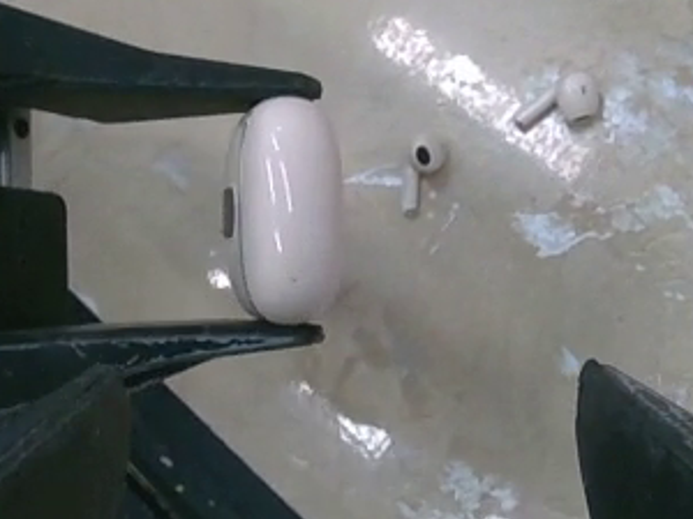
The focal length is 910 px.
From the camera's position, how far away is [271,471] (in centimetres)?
34.9

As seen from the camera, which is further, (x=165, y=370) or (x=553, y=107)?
(x=553, y=107)

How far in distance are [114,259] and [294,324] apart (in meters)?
0.20

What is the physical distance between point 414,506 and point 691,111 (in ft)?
0.56

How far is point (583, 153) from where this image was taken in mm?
328

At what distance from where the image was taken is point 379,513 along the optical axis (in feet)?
1.09

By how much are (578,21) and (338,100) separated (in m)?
0.10

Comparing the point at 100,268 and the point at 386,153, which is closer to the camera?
the point at 386,153

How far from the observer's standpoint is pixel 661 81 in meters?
0.32

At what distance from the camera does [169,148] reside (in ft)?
1.28

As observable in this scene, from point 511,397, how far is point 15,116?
0.618 ft

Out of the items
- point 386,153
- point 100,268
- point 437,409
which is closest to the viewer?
point 437,409

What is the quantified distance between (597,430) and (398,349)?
0.21 m

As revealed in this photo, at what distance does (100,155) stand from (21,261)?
16.9 cm

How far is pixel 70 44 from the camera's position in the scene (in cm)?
20.1

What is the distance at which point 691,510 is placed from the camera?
9.6 cm

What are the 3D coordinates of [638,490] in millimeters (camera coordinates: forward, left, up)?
(114, -37, -29)

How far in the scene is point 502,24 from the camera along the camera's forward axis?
13.67 inches

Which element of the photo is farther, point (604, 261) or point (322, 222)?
point (604, 261)

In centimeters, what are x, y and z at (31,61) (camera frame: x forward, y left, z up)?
(19.8, 6.8, 4.3)

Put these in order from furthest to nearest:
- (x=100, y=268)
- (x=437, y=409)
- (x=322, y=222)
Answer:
(x=100, y=268), (x=437, y=409), (x=322, y=222)

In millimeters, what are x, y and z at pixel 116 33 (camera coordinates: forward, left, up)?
(410, 103, 101)

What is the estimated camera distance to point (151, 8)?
0.41 m
